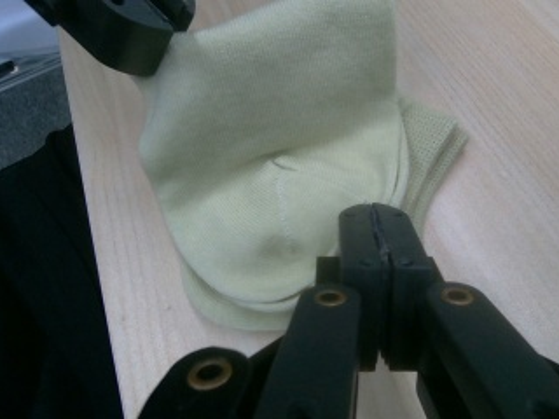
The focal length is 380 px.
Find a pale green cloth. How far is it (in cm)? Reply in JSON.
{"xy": [285, 138], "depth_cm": 10.8}
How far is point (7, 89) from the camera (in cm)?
106.5
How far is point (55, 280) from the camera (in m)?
0.228
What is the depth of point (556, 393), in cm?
4.7
